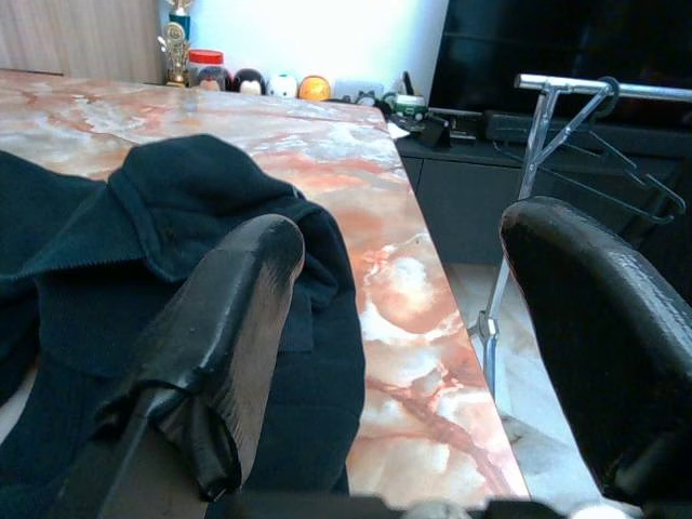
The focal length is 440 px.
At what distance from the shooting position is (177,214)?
9.35 inches

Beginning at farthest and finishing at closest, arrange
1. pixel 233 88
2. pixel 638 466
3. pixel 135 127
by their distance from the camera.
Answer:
pixel 233 88 → pixel 135 127 → pixel 638 466

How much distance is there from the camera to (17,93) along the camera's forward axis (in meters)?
0.713

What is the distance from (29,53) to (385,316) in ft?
3.142

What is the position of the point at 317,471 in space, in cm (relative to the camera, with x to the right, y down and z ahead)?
(-1.1, 8.7, 17.3)

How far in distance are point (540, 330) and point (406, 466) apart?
0.396 feet

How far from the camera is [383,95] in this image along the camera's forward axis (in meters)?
1.483

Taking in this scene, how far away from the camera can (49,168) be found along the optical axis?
437 mm

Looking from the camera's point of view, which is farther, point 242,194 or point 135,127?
point 135,127

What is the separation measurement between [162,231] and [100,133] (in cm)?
43.3

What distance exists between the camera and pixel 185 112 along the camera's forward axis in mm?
705

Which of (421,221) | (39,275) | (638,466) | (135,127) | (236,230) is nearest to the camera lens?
(638,466)

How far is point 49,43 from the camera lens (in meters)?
0.841

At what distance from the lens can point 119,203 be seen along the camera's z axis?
8.45 inches

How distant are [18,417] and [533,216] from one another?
0.669 ft

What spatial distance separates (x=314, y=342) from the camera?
229mm

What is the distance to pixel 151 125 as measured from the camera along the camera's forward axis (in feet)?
2.030

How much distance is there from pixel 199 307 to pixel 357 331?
187mm

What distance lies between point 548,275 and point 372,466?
13.1 cm

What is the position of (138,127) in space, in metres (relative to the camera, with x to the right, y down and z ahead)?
(-0.286, -0.174, 0.607)

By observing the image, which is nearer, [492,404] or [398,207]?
[492,404]

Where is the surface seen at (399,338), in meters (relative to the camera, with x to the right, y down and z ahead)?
(0.032, 0.050, 0.256)

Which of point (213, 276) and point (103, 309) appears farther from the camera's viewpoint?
point (103, 309)
